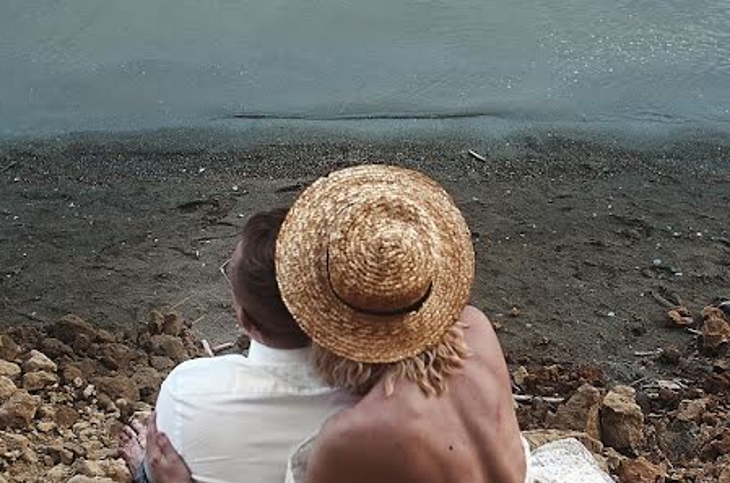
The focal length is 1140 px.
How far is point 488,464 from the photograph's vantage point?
94.1 inches

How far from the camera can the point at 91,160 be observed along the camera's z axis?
6338mm

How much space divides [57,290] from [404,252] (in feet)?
10.9

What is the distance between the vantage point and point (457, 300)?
230 cm

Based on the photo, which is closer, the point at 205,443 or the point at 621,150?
the point at 205,443

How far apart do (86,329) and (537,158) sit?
2.74 m

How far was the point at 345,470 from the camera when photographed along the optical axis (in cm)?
223

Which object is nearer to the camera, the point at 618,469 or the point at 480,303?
the point at 618,469

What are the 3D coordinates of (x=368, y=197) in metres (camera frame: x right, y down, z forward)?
(0.01, -0.09, 2.23)

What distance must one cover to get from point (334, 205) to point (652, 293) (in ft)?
10.5

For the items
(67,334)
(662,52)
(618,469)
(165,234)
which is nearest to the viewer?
(618,469)

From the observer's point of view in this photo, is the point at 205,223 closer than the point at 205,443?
No

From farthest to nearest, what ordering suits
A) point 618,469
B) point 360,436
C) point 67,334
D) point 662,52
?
point 662,52 → point 67,334 → point 618,469 → point 360,436

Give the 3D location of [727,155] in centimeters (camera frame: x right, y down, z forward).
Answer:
(200, -47, 626)

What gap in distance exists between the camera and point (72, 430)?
395cm

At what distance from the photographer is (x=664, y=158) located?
6232 millimetres

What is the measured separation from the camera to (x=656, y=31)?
277 inches

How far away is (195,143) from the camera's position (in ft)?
21.1

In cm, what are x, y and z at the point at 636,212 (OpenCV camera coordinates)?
(137, -15, 573)

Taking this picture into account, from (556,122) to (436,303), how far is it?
176 inches

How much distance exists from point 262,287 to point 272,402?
0.83ft

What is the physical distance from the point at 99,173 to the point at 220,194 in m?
0.74

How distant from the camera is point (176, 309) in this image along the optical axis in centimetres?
496
